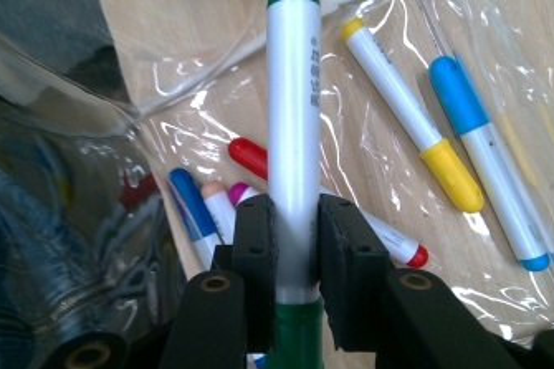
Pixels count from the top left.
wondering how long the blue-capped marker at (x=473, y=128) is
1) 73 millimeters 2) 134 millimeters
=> 2
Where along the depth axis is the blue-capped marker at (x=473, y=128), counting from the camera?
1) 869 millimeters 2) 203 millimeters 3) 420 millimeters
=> 2
